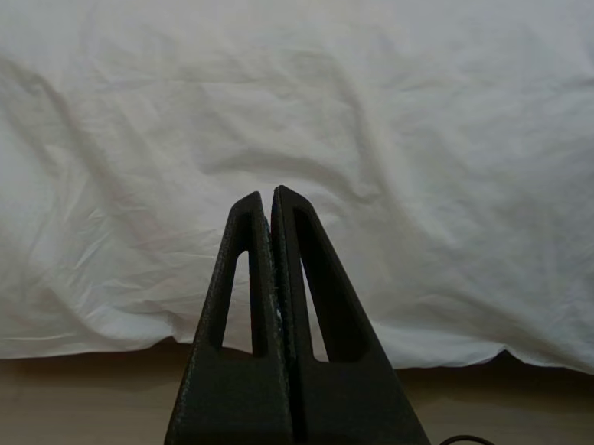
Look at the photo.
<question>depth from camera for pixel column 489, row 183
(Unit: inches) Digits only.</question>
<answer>21.4</answer>
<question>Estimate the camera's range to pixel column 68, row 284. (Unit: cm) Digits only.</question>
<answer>56.0</answer>
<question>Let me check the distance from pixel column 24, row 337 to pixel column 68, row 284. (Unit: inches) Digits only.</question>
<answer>5.4</answer>
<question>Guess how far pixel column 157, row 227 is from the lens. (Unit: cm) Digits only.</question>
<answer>53.5</answer>
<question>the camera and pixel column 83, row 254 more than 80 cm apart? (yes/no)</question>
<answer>No.</answer>
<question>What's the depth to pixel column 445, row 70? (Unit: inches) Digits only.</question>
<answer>21.3</answer>
